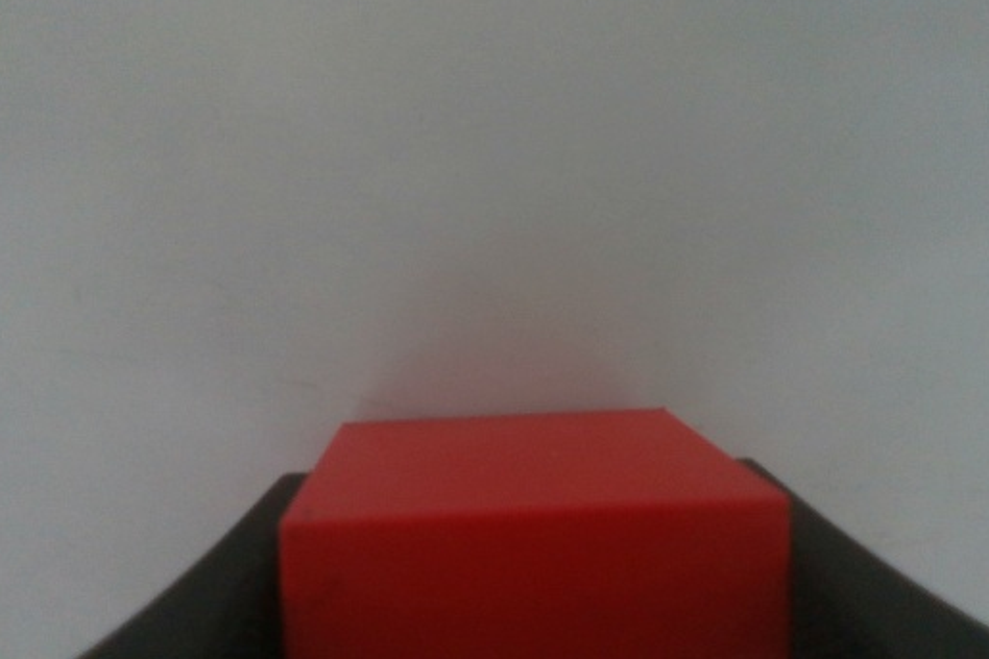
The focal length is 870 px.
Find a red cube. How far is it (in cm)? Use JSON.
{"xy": [554, 535], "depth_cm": 8.9}
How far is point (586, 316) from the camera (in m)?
0.133
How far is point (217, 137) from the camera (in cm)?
12.9
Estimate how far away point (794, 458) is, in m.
0.140
